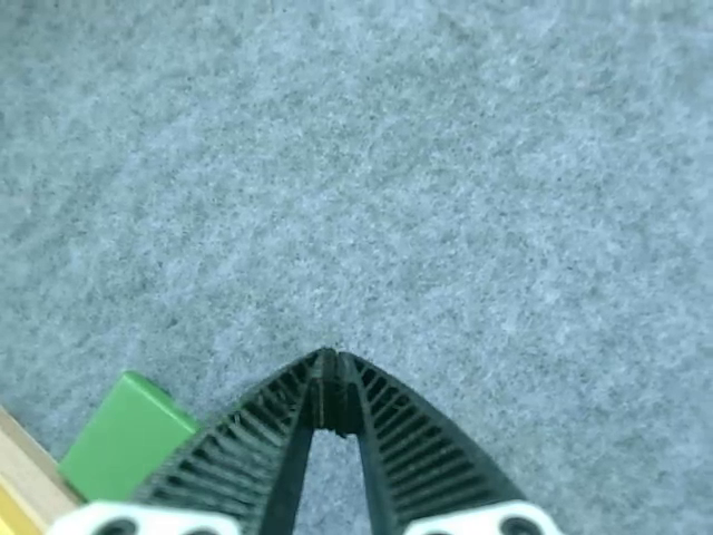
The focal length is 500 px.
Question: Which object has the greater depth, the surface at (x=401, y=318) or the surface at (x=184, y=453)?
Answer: The surface at (x=401, y=318)

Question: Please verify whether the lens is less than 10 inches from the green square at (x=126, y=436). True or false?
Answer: True

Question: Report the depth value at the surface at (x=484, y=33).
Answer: ~6.6 inches

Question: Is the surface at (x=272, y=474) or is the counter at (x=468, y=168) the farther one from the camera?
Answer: The counter at (x=468, y=168)

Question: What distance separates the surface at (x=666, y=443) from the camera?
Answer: ~5.1 inches

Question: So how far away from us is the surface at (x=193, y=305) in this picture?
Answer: ~6.4 inches

